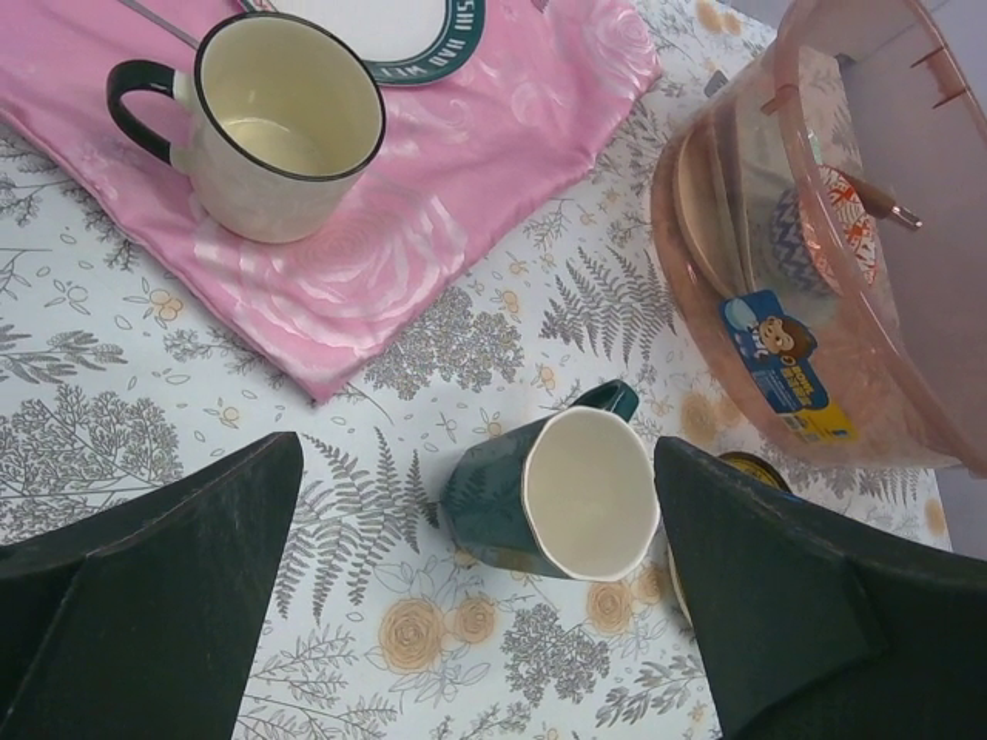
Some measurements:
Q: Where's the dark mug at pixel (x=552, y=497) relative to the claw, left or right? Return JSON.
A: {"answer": "right"}
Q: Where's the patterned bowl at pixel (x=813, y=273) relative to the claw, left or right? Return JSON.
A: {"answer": "right"}
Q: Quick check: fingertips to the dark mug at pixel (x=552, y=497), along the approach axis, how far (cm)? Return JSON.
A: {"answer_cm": 8.8}
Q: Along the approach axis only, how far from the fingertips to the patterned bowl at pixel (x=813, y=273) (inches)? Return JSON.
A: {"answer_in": 8.6}
